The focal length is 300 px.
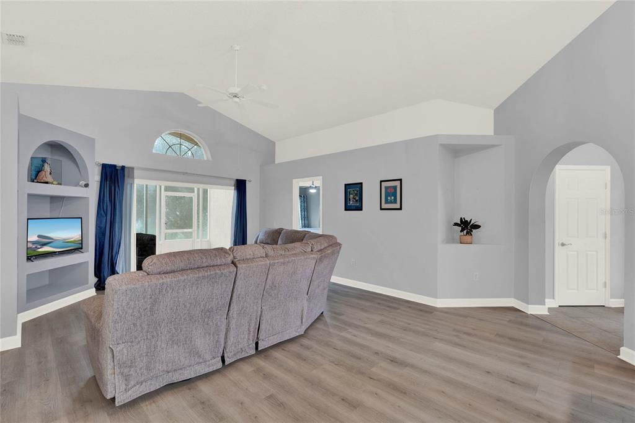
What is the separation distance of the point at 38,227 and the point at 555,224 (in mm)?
7024

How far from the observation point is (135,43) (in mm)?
3609

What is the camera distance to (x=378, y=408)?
6.61 ft

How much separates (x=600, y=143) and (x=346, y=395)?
3328 millimetres

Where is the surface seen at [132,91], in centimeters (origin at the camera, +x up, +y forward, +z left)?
(206, 515, 317)

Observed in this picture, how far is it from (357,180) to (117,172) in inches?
160

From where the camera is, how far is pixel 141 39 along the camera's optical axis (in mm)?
3531

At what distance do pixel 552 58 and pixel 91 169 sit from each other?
6.46 metres

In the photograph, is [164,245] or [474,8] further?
[164,245]

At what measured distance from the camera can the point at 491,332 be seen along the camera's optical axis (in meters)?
3.26

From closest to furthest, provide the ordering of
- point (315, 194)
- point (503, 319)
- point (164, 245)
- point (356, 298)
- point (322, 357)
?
1. point (322, 357)
2. point (503, 319)
3. point (356, 298)
4. point (164, 245)
5. point (315, 194)

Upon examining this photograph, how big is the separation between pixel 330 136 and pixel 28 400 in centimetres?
535

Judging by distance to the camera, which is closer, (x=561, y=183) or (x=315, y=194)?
(x=561, y=183)

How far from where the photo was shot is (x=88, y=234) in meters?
4.60

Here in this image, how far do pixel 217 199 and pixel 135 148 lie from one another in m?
3.30

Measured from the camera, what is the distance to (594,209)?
4234 mm

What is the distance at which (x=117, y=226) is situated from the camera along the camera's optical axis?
4.98 metres

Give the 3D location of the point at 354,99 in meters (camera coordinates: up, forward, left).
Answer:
(1.79, 4.81, -0.59)

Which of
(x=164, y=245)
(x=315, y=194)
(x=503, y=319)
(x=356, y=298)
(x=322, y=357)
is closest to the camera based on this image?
(x=322, y=357)

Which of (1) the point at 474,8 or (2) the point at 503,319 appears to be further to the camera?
(2) the point at 503,319

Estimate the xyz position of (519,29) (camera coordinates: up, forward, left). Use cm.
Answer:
(186, 307, -207)

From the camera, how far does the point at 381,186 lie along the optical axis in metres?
5.00

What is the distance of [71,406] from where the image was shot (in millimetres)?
2006
